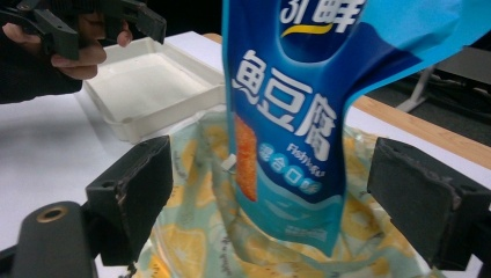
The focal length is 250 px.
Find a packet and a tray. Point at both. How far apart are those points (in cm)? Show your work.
Packet: pixel (314, 52), depth ≈ 16.4 cm
Tray: pixel (152, 86), depth ≈ 49.6 cm
Difference in the image plane ≈ 23.3 cm
Depth difference = 49.6 − 16.4 = 33.2 cm
Distance = √(difference in the image plane² + depth difference²) = √(23.3² + 33.2²) = 40.6 cm
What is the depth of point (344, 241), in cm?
23.9
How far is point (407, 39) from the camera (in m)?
0.116
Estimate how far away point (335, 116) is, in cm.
13.9
